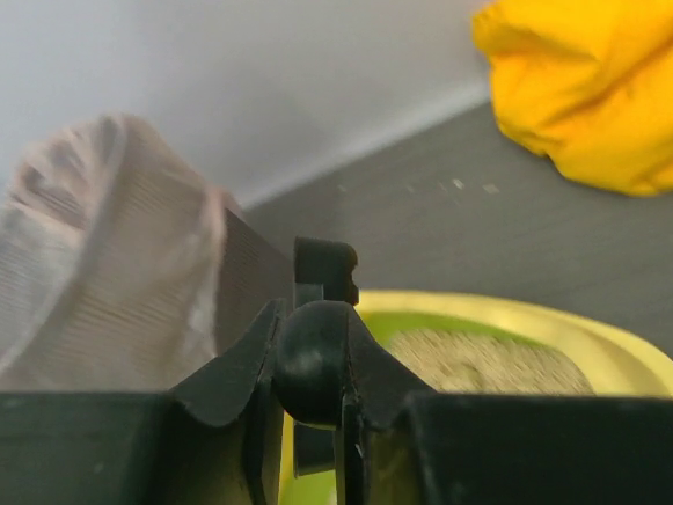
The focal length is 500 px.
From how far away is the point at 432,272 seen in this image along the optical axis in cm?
52.5

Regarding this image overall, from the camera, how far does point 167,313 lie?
396 millimetres

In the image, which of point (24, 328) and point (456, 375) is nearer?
point (456, 375)

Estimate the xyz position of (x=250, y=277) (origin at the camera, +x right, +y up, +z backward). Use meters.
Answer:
(-0.084, -0.024, -0.488)

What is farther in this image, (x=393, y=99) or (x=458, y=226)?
(x=393, y=99)

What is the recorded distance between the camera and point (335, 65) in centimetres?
59.2

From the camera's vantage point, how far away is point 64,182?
1.666ft

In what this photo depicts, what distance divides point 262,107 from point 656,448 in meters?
0.660

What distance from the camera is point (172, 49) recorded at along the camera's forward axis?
1.895 feet

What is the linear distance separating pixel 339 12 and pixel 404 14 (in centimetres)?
6.9

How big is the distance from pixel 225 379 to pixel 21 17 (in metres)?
0.636

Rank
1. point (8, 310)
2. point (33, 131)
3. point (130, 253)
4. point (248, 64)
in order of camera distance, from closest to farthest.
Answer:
1. point (130, 253)
2. point (8, 310)
3. point (248, 64)
4. point (33, 131)

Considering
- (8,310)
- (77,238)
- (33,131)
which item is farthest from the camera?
(33,131)

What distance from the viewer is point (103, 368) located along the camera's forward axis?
36.7 centimetres

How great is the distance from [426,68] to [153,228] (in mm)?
379

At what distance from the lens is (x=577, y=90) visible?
42.5cm

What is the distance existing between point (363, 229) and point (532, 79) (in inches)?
9.71

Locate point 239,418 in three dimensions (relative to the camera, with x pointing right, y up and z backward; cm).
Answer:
(-1.3, -2.2, -6.6)

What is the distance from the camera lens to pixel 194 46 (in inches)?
22.57

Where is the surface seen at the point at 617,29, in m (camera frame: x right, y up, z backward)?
(0.215, 0.171, -0.388)

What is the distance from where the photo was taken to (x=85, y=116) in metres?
0.666

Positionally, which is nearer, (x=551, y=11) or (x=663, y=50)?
(x=663, y=50)

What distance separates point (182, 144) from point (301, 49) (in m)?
0.238
